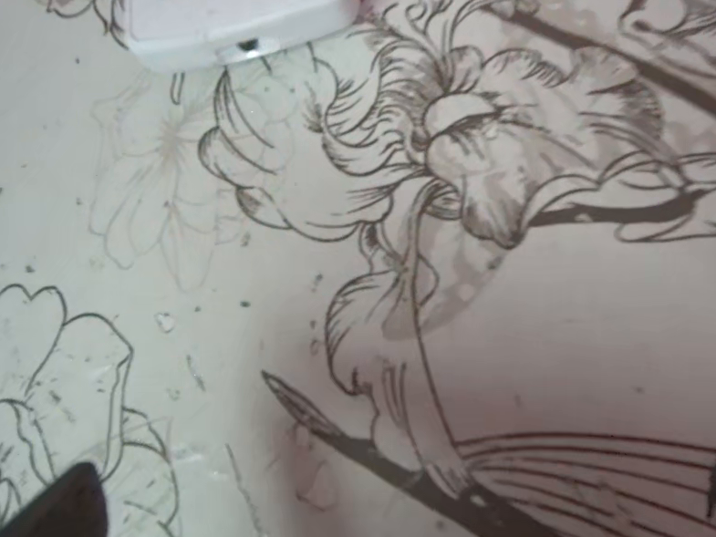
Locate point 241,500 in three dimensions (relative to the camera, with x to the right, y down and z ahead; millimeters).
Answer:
(-22, 41, 135)

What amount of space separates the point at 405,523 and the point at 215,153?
0.282 feet

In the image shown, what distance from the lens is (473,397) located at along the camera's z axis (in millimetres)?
126

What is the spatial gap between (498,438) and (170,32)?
0.356 feet

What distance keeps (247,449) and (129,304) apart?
0.136ft

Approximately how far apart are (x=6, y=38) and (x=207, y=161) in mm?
75

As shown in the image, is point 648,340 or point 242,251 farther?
point 242,251

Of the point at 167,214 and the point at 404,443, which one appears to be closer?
the point at 404,443

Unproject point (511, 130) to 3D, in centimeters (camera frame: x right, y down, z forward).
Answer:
(3.4, -2.9, 13.1)

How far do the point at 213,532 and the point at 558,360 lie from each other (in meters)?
0.075

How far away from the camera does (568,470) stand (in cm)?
11.9

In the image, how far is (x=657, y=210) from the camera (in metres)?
0.120

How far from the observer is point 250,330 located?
0.140 metres

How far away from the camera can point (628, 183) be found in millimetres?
122

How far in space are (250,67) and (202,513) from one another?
0.304 feet

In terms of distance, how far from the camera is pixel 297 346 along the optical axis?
0.137m

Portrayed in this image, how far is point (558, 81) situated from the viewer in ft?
0.424

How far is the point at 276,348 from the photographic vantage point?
138mm

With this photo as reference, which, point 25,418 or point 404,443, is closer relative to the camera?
point 404,443

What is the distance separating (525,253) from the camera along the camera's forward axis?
12.6cm

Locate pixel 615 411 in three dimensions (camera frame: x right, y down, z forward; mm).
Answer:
(49, 24, 118)
